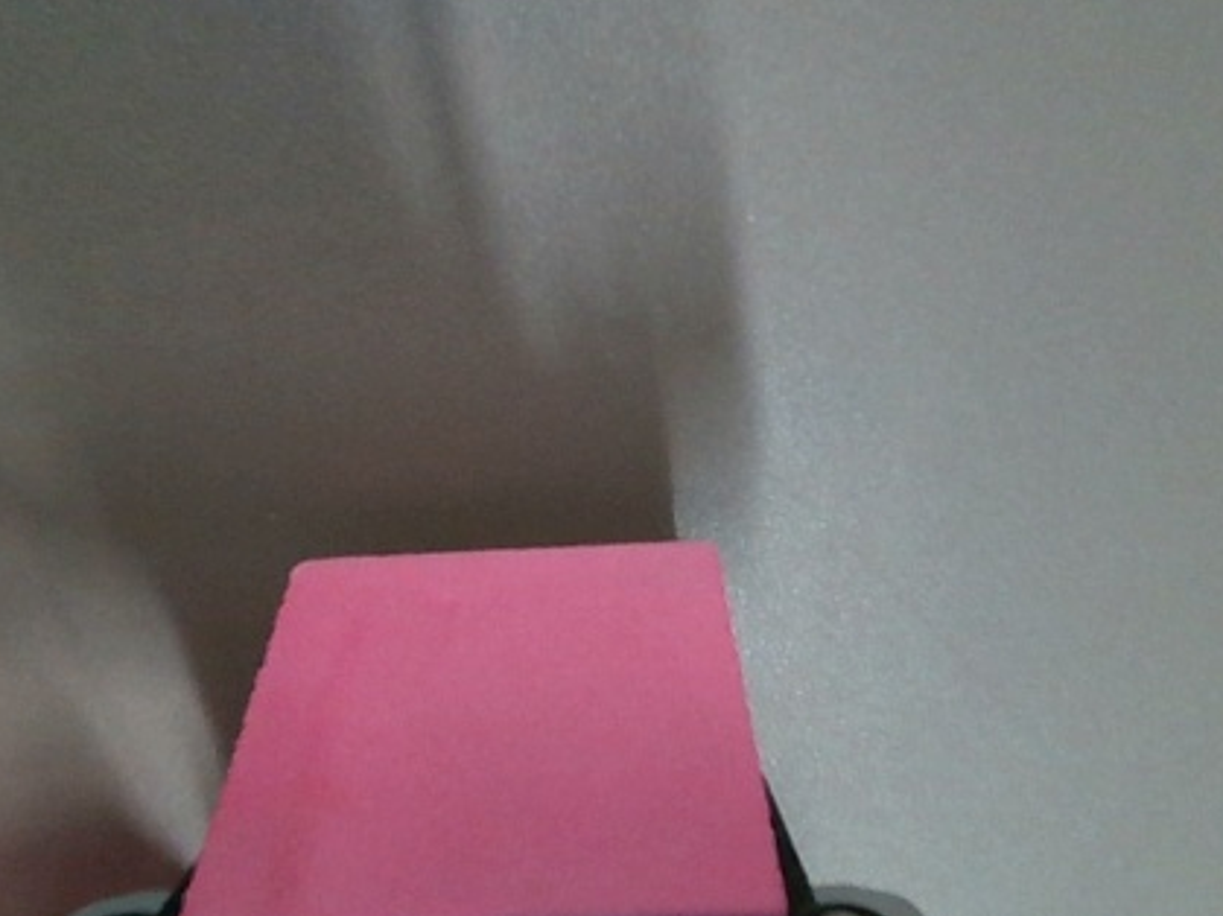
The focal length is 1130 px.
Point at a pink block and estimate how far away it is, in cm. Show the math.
Position in the image: (491, 867)
Endpoints: (214, 821), (766, 821)
Size in the image = 766 − 214 = 552 px
Physical size ≈ 5.8 cm
Depth = focal length × physical size ÷ size in the image = 1130 × 5.8 ÷ 552 = 11.9 cm
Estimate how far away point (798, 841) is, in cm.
19.7
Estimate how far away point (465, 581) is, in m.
0.152
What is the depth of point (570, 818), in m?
0.119
